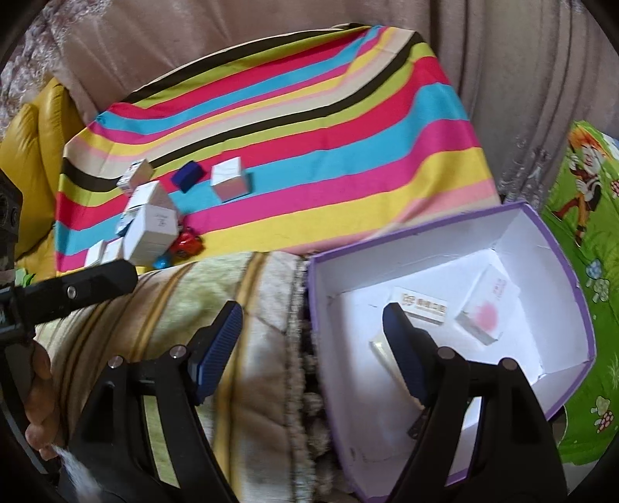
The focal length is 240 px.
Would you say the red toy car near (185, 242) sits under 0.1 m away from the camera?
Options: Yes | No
No
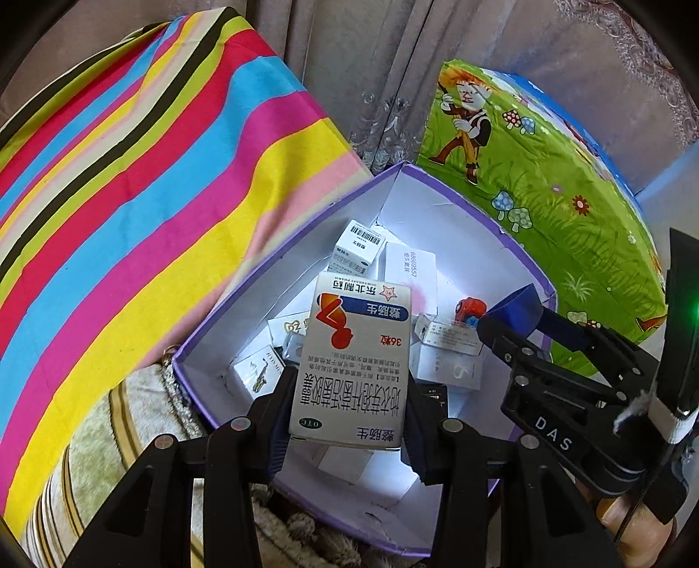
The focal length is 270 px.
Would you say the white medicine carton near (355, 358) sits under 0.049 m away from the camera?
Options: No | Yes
No
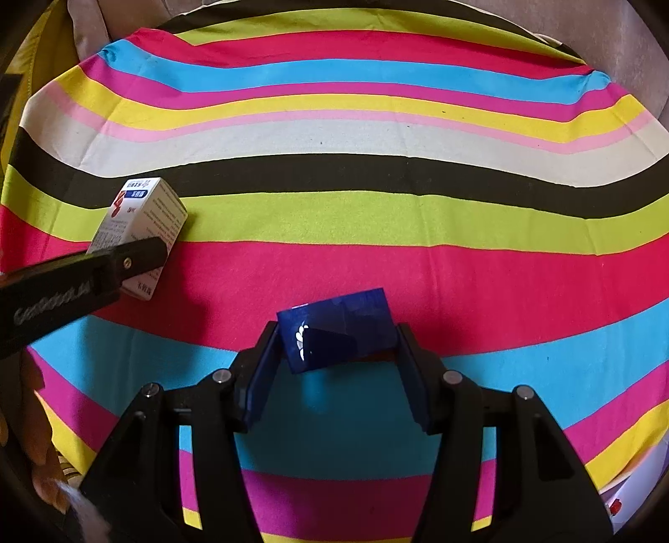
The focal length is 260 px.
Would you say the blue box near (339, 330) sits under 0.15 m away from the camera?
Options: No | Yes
Yes
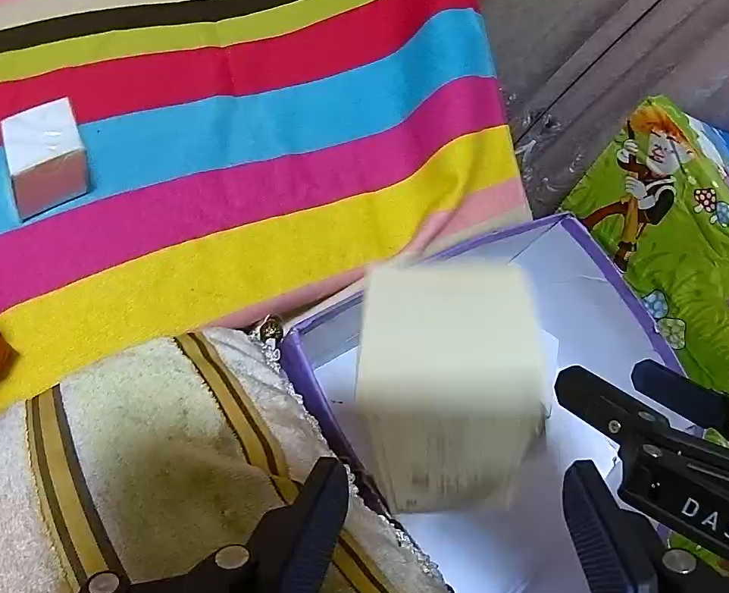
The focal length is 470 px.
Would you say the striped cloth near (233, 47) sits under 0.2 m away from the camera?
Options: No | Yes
No
